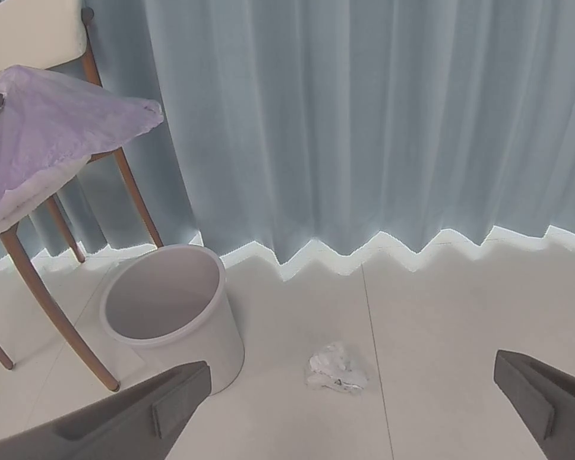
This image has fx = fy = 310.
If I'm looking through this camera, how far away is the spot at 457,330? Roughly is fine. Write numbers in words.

Sixty centimetres

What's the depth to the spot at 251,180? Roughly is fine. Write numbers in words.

Seventy-eight centimetres

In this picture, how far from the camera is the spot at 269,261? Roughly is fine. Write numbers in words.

Eighty-eight centimetres

